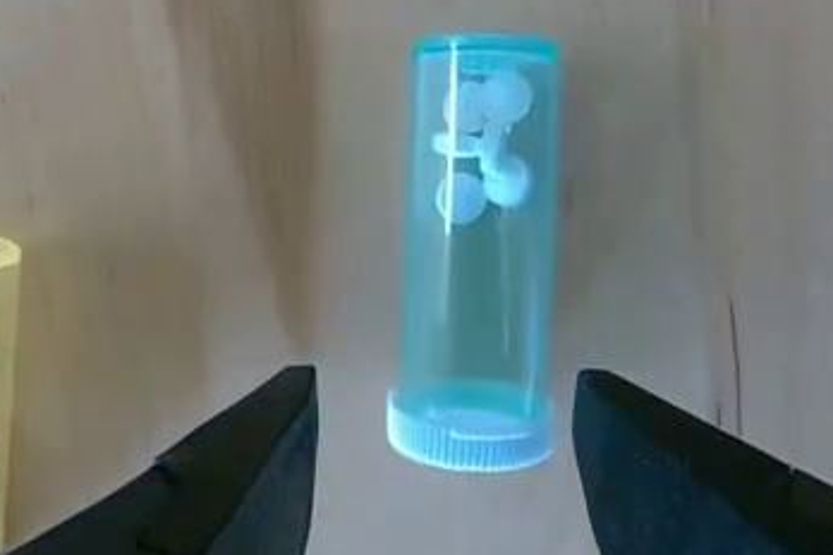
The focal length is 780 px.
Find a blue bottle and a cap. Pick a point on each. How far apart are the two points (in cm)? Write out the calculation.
Blue bottle: pixel (479, 283), depth: about 10.9 cm
Cap: pixel (472, 434), depth: about 10.9 cm
Gap across the image: about 2.1 cm
Depth gap = 10.9 - 10.9 = 0.0 cm
Total distance = sqrt(gap across the image^2 + depth gap^2) = sqrt(2.1^2 + 0.0^2) = 2.1 cm
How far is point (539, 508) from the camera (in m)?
0.147
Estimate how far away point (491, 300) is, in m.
0.110
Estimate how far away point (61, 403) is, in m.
0.136
